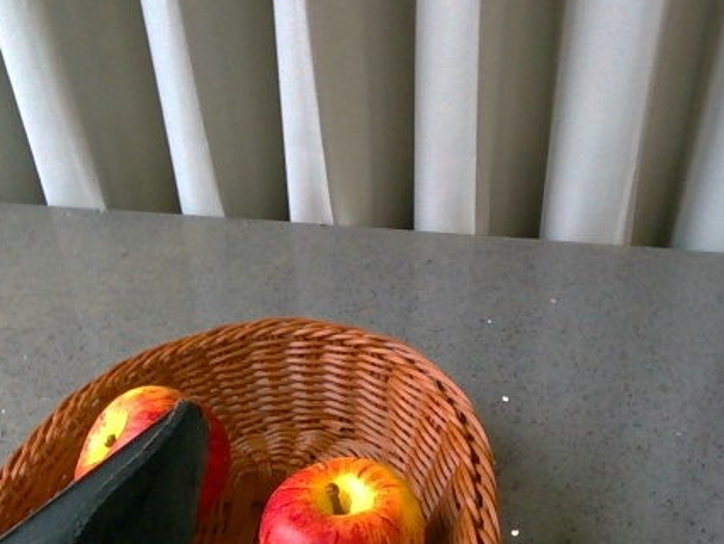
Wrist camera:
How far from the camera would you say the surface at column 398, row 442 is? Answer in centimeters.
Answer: Looks like 39.5 centimeters.
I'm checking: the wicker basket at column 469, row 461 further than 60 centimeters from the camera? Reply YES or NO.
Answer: NO
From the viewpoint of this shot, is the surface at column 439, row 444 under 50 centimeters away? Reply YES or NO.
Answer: YES
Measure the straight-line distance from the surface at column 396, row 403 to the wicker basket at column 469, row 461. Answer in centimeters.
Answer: It comes to 8.4 centimeters.
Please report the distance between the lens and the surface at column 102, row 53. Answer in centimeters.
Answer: Its depth is about 68.7 centimeters.
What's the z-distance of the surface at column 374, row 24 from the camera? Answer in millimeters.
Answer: It's 609 millimeters away.
